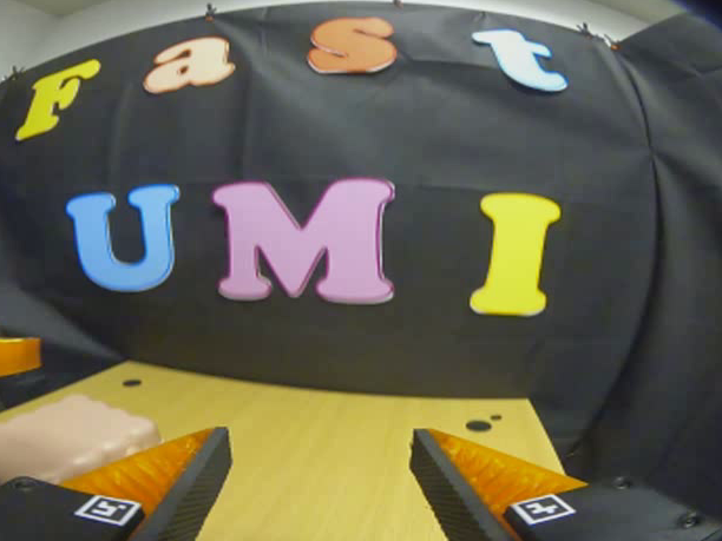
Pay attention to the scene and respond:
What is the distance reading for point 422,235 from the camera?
73.6cm

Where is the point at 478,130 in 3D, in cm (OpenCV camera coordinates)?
(26.3, -35.1, 67.9)

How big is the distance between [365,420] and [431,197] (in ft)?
1.828

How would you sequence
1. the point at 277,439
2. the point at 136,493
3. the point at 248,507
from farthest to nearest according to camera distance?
1. the point at 277,439
2. the point at 248,507
3. the point at 136,493

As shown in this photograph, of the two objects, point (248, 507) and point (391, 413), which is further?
point (391, 413)

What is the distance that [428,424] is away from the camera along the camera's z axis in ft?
2.307

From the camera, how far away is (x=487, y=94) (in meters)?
0.660

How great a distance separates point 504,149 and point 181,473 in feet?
2.634

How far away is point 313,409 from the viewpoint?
75.4 cm

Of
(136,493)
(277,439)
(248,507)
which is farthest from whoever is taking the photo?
(277,439)

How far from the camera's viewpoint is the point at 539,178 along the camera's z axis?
68.8 cm

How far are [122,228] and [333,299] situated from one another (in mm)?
549

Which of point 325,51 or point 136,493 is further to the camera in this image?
point 325,51

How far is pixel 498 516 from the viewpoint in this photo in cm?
6.8

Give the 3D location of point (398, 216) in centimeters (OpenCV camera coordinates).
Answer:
(7.9, -12.8, 73.1)

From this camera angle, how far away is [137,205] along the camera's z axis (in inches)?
27.94

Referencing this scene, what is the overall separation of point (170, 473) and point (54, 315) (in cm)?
91.8

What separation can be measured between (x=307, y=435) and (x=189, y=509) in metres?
0.644

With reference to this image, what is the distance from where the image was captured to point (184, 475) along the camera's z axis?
0.085 m

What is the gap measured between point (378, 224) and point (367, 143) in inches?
7.86

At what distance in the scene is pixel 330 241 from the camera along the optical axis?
749 millimetres

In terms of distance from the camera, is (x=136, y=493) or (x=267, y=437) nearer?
(x=136, y=493)

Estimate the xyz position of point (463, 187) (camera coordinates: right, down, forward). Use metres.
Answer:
(0.218, -0.201, 0.709)
